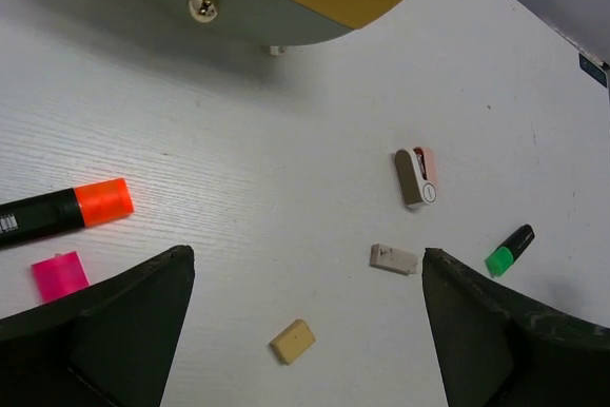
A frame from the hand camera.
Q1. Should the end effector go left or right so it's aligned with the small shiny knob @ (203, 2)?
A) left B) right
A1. A

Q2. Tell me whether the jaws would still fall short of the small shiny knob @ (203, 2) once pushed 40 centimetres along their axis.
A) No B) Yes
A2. A

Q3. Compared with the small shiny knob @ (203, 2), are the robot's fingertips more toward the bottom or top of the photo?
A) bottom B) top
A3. A

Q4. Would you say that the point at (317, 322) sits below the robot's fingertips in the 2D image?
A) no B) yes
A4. B

